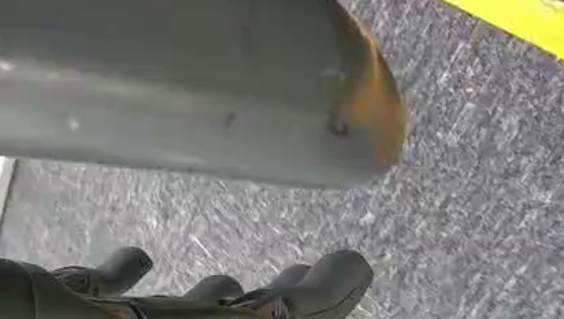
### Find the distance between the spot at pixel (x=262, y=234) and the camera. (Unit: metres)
~0.713 m

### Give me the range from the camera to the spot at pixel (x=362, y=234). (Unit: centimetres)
~62.8 cm

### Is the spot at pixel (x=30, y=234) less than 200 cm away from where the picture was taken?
Yes

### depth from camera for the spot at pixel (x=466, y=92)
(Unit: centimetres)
~56.2 cm

